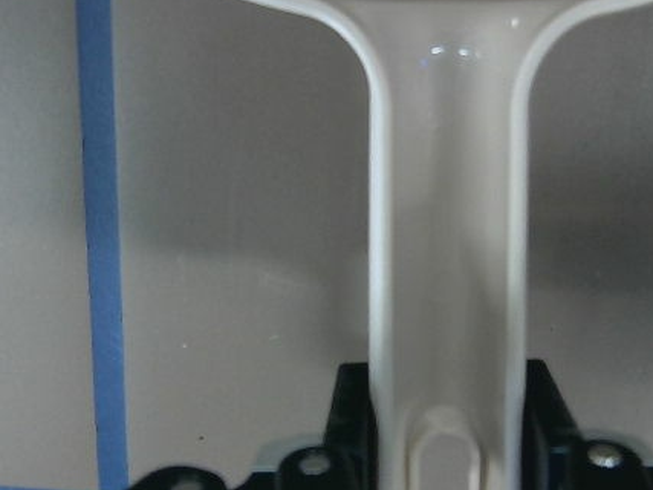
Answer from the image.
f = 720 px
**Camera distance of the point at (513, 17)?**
152 millimeters.

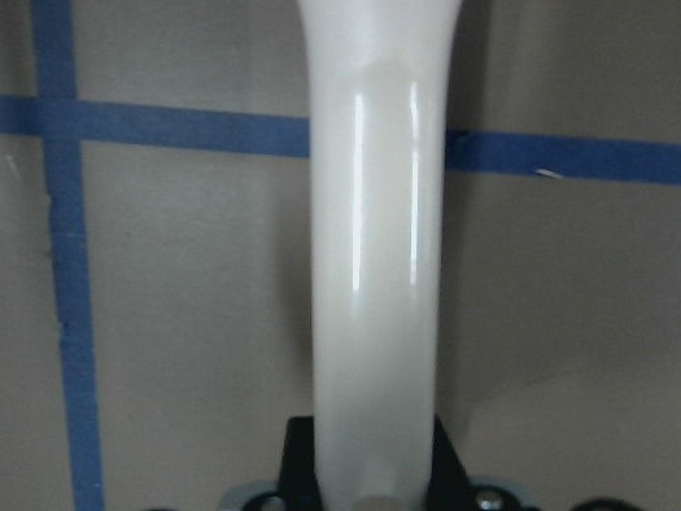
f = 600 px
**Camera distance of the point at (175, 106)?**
146 millimeters.

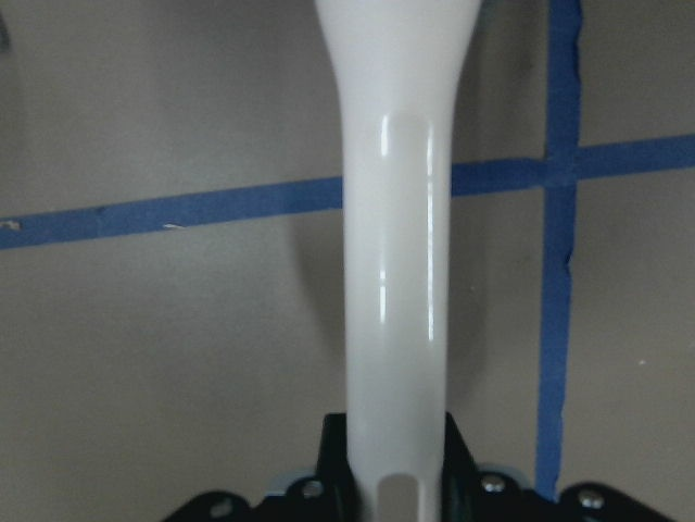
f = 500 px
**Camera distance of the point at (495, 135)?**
150 millimeters.

